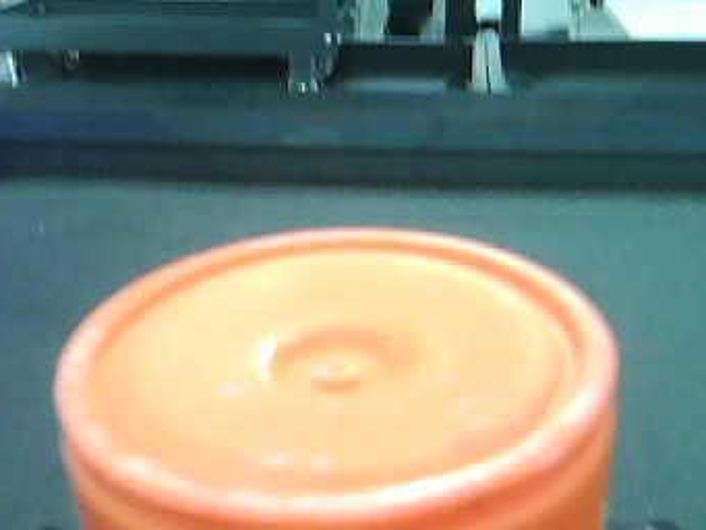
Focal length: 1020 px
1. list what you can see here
round orange object, dark surface, dark frame, blurry background equipment
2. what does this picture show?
a close-up of a round orange object with a raised rim and a small dimple in the middle, sitting on a dark surface with blurry frame-like equipment behind it.
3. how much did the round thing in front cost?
can't tell from a photo
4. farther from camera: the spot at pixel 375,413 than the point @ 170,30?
no
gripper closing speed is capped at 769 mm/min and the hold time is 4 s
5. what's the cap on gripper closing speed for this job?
the gripper closing speed is capped at 769 mm/min.
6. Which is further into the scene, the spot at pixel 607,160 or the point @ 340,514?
the spot at pixel 607,160
